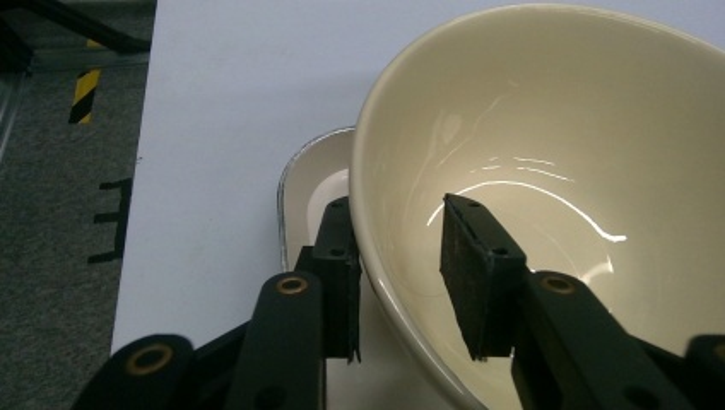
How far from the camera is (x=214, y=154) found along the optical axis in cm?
15.7

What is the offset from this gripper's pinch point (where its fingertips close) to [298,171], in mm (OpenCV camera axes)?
(-33, -20, 24)

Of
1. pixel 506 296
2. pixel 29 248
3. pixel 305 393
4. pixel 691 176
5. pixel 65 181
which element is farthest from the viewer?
pixel 65 181

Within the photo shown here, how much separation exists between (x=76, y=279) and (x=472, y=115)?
90.5cm

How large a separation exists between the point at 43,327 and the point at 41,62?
0.74 metres

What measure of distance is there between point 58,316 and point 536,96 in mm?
919

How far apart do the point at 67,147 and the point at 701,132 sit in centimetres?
114.0

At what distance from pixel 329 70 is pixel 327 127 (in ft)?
0.12

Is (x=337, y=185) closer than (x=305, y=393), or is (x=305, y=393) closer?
(x=305, y=393)

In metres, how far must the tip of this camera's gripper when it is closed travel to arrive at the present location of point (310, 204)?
0.04

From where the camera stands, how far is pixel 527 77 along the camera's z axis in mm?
119

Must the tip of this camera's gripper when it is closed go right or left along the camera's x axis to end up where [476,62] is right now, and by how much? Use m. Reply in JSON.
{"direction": "right", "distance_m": 0.024}

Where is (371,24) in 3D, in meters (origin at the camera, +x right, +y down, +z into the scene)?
(0.005, -0.098, 0.201)

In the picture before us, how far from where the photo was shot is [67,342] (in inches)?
27.48

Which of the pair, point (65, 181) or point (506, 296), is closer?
point (506, 296)

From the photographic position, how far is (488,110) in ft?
0.41

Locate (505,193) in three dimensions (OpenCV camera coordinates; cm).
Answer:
(5.3, -0.4, 13.8)

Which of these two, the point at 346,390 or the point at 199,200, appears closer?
the point at 346,390

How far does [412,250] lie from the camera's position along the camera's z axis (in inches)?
4.93

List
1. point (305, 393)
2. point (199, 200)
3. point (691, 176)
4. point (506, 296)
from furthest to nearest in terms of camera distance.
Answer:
1. point (199, 200)
2. point (691, 176)
3. point (506, 296)
4. point (305, 393)

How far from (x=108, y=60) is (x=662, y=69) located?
1266 mm

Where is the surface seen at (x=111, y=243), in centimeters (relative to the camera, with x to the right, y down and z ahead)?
(-53.9, 8.2, 79.1)

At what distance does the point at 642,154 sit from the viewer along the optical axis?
0.400 feet

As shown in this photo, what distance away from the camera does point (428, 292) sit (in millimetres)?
125

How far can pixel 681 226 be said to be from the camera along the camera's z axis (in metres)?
0.12

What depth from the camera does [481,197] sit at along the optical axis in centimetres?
13.7

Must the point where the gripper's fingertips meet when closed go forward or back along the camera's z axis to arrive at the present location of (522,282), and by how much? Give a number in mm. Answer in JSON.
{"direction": "back", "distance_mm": 47}
